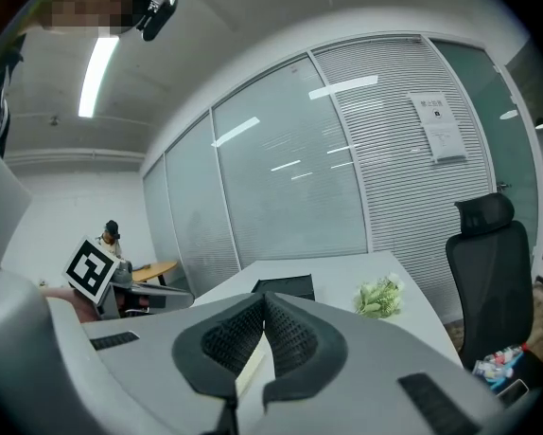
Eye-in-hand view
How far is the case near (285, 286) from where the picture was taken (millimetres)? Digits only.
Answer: 560
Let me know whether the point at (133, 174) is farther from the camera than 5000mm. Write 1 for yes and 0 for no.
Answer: 0
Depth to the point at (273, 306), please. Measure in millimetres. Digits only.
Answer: 88
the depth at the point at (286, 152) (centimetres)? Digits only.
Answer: 106.8
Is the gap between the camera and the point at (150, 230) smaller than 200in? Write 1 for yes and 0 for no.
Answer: 1
